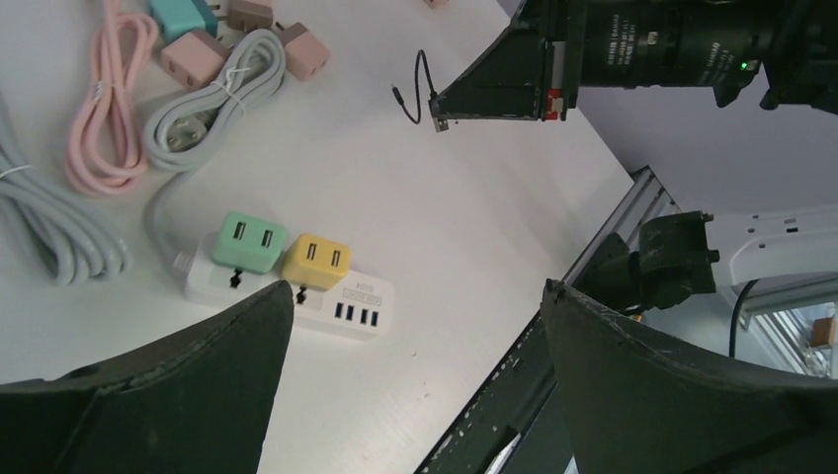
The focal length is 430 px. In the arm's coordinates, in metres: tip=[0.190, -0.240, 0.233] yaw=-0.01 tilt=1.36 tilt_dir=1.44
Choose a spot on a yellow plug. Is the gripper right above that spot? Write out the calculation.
Yellow plug: pixel (315, 266)
Going straight down, the gripper lands at: (275, 372)
Offset right in the picture ≈ 0.002 m
Offset up in the picture ≈ 0.063 m
Picture right, in the arm's axes = (cos(yaw), sin(yaw)) = (cos(-0.01), sin(-0.01)) = (1.000, -0.010)
Picture up, in the arm's axes = (-sin(yaw), cos(yaw)) = (0.010, 1.000)
Move = offset right · picture right + offset up · picture up = 0.002 · (1.000, -0.010) + 0.063 · (0.010, 1.000) = (0.003, 0.063) m
New position = tip + move = (0.190, -0.240) + (0.003, 0.063) = (0.193, -0.177) m
Distance to move = √(0.003² + 0.063²) = 0.063 m
Lined up (within 0.02 m)? 0.063 ≥ 0.02, so no
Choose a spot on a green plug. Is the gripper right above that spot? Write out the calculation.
Green plug: pixel (251, 237)
Going straight down, the gripper lands at: (275, 372)
Offset right in the picture ≈ -0.043 m
Offset up in the picture ≈ 0.074 m
Picture right, in the arm's axes = (cos(yaw), sin(yaw)) = (cos(-0.01), sin(-0.01)) = (1.000, -0.010)
Picture up, in the arm's axes = (-sin(yaw), cos(yaw)) = (0.010, 1.000)
Move = offset right · picture right + offset up · picture up = -0.043 · (1.000, -0.010) + 0.074 · (0.010, 1.000) = (-0.042, 0.074) m
New position = tip + move = (0.190, -0.240) + (-0.042, 0.074) = (0.148, -0.166) m
Distance to move = √((-0.042)² + 0.074²) = 0.085 m
Lined up (within 0.02 m)? 0.085 ≥ 0.02, so no
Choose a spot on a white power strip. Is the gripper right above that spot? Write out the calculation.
White power strip: pixel (347, 311)
Going straight down, the gripper lands at: (275, 372)
Offset right in the picture ≈ 0.044 m
Offset up in the picture ≈ 0.047 m
Picture right, in the arm's axes = (cos(yaw), sin(yaw)) = (cos(-0.01), sin(-0.01)) = (1.000, -0.010)
Picture up, in the arm's axes = (-sin(yaw), cos(yaw)) = (0.010, 1.000)
Move = offset right · picture right + offset up · picture up = 0.044 · (1.000, -0.010) + 0.047 · (0.010, 1.000) = (0.044, 0.047) m
New position = tip + move = (0.190, -0.240) + (0.044, 0.047) = (0.234, -0.193) m
Distance to move = √(0.044² + 0.047²) = 0.064 m
Lined up (within 0.02 m)? 0.064 ≥ 0.02, so no
